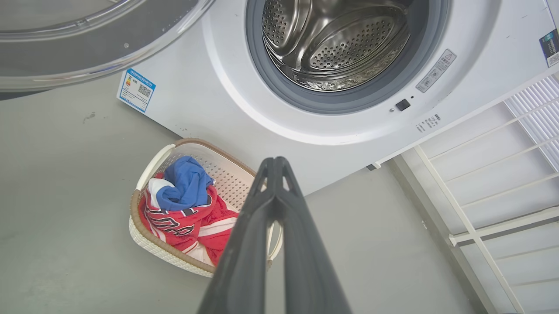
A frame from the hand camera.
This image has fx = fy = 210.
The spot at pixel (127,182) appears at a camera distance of 48.2cm.
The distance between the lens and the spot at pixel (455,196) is 164.5cm.
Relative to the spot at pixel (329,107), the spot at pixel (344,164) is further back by 9.2cm.
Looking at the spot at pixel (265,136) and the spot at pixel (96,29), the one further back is the spot at pixel (265,136).
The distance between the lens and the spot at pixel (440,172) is 170.4cm.
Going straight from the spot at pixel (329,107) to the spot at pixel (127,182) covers 48.9cm.
